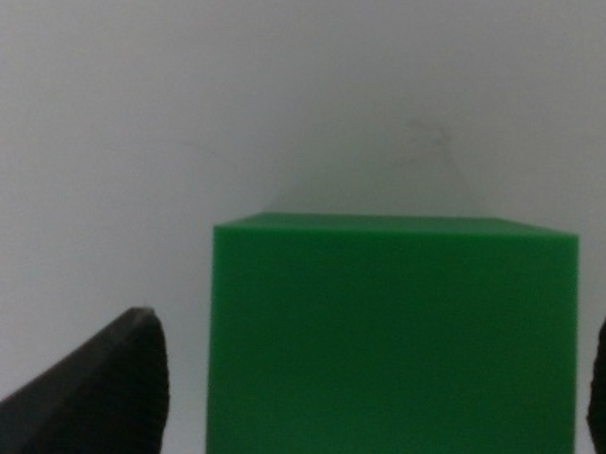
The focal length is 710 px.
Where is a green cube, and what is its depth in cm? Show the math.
Pixel: (395, 320)
Edges: (212, 333), (576, 340)
Span in pixels = sqrt((576 - 212)^2 + (340 - 333)^2) = 364 px
Real span: about 5.6 cm
Depth = focal length * real span / span in pixels = 710 * 5.6 / 364 = 10.9 cm
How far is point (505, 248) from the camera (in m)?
0.108
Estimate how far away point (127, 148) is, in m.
0.154
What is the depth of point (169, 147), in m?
0.155
